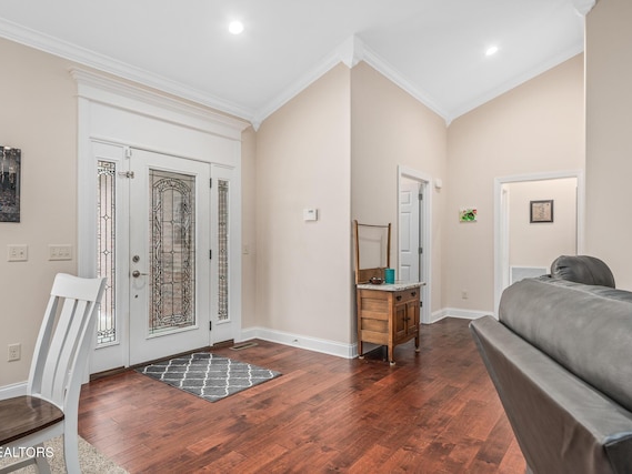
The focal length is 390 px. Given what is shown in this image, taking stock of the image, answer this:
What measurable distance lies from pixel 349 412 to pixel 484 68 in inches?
174

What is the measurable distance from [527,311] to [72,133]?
3.48 metres

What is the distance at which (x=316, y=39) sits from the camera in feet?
12.2

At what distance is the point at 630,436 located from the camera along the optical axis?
62 cm

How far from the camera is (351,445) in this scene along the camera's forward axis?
2.27 metres

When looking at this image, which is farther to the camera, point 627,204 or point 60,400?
point 627,204

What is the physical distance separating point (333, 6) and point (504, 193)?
12.7 feet

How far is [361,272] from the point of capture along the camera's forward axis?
4.11 meters

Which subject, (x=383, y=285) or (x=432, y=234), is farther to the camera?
(x=432, y=234)

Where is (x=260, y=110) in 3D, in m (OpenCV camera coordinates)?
(-0.68, -1.54, 4.75)

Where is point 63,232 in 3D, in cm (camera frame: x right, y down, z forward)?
(-204, -4, 312)

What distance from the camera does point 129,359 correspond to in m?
3.60

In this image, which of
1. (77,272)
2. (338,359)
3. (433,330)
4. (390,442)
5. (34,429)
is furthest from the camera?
(433,330)

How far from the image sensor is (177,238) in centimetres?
399

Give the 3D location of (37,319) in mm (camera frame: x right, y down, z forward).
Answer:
(-2167, 638, 2992)

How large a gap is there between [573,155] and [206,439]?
17.4 ft

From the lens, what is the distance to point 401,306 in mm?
3921

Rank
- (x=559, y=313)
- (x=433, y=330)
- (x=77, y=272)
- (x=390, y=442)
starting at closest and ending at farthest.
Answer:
(x=559, y=313) < (x=390, y=442) < (x=77, y=272) < (x=433, y=330)

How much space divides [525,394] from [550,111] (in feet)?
17.4

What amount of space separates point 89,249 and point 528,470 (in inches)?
132

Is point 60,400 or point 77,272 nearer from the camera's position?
point 60,400

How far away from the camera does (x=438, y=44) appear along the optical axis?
4229 mm

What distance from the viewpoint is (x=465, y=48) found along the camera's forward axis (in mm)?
4380
